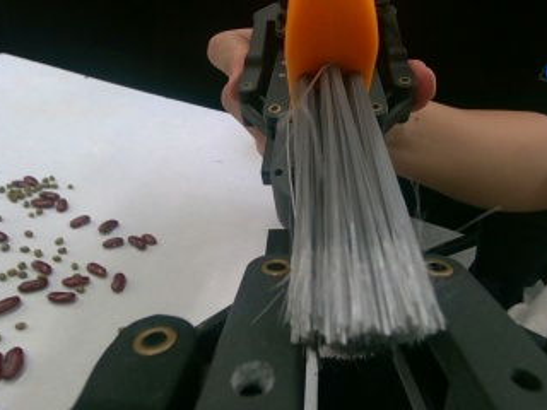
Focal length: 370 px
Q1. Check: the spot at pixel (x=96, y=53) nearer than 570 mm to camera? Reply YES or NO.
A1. NO.

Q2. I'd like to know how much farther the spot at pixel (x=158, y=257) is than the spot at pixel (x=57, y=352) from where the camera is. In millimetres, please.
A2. 76 mm.

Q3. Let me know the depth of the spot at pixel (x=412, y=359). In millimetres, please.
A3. 68 mm.

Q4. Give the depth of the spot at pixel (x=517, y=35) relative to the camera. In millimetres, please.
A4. 790 mm.

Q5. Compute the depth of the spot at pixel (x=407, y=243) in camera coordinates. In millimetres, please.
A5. 67 mm.

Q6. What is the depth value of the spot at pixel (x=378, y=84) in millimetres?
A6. 154 mm.

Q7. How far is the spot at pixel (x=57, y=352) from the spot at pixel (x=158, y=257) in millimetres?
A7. 93 mm.

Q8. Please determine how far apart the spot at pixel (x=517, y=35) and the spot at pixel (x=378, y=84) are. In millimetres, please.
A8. 872 mm.

